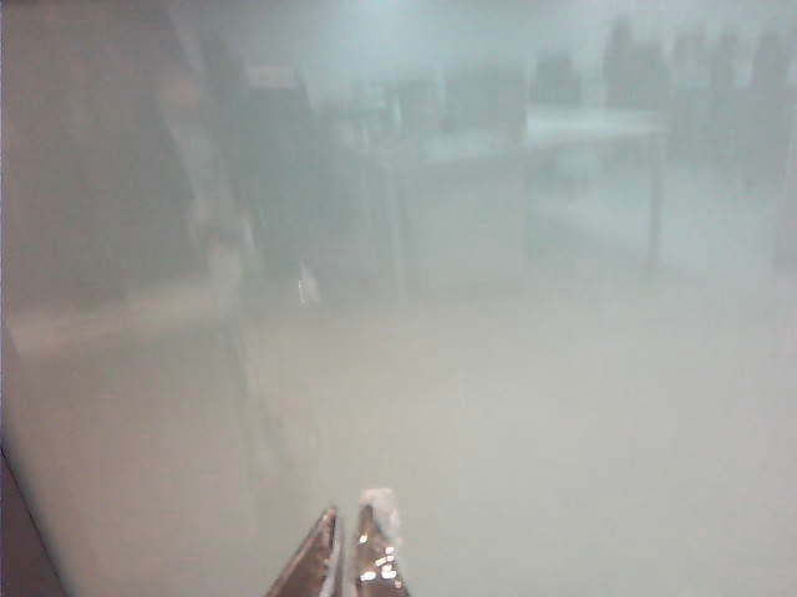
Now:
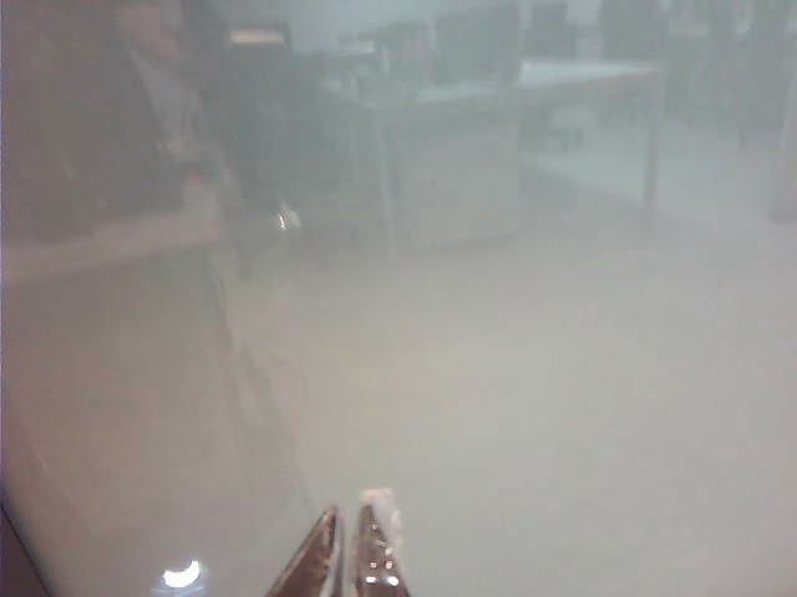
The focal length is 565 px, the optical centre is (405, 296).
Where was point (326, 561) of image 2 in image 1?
on the gripper
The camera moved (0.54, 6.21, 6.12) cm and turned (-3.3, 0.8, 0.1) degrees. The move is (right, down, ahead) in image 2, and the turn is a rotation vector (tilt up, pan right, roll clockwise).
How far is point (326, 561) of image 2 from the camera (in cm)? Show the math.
In image 1: it moves with the camera, so can't triangulate
Estimated depth ≈ 8.2 cm
